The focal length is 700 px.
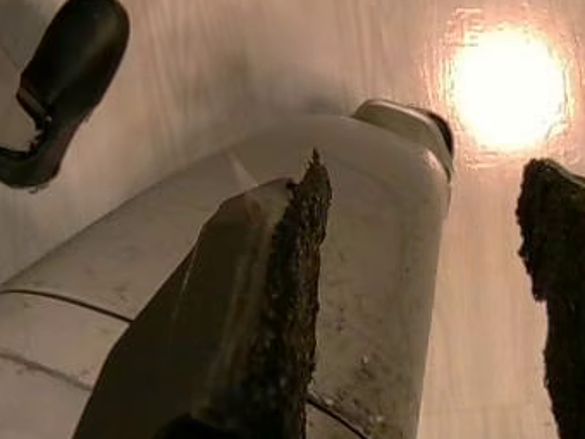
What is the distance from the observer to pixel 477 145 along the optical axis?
2.020 ft

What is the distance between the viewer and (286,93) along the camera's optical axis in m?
0.633

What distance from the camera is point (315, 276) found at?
0.099m

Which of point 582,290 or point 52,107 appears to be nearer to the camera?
point 582,290

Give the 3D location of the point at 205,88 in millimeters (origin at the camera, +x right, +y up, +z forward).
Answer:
(-80, 121, 646)

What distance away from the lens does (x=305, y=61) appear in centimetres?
62.2

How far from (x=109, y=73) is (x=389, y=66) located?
0.241 metres

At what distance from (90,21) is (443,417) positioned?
1.560 feet

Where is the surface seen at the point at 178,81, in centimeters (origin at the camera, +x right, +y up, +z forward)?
(-10.5, 12.8, 64.9)

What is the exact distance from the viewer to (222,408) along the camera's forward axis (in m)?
0.063

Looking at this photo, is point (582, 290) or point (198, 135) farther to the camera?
point (198, 135)

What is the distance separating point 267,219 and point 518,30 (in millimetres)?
561

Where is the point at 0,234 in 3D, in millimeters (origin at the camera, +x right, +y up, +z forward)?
(-285, -13, 721)

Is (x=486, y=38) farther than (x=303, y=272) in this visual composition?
Yes

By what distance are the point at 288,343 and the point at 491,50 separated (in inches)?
22.19

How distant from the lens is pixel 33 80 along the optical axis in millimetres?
563

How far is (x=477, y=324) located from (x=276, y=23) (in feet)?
1.091

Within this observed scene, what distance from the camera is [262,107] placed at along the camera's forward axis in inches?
25.25

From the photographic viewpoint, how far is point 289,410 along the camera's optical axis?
0.260 ft

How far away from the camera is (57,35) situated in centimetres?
57.2

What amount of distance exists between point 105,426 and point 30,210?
68.6 centimetres
